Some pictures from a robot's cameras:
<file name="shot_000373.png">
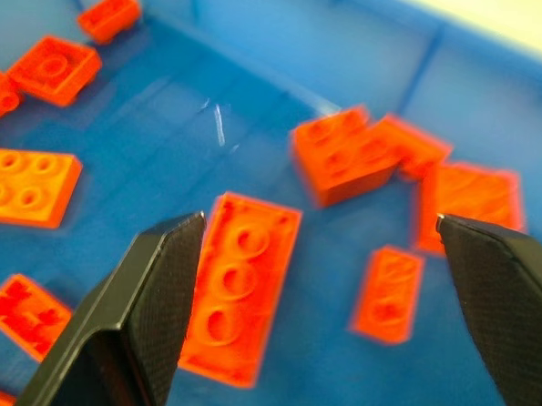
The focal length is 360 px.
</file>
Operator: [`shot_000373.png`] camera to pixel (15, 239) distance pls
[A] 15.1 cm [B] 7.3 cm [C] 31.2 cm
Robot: A
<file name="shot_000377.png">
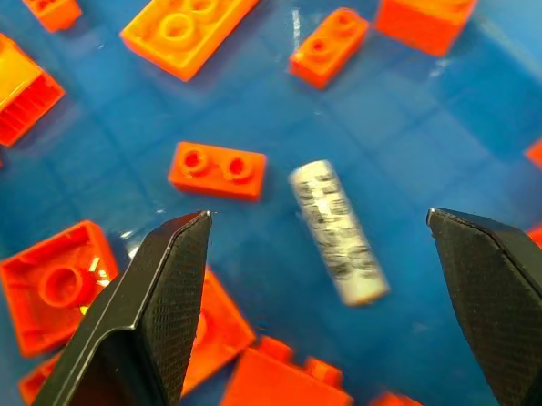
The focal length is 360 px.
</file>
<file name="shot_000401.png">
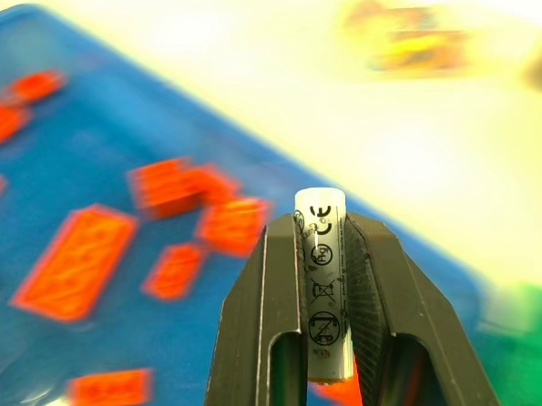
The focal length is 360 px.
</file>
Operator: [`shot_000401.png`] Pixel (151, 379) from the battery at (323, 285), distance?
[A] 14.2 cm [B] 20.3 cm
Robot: A
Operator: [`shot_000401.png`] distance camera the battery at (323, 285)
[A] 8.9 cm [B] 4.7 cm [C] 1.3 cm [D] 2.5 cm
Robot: A
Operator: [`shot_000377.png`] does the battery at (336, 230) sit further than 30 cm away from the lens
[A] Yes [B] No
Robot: B
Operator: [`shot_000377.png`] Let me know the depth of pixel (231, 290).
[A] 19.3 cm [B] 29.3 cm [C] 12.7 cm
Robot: C
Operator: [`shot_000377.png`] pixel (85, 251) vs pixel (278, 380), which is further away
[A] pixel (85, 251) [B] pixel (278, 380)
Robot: A
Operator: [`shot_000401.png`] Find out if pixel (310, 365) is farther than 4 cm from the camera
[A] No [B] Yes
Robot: B
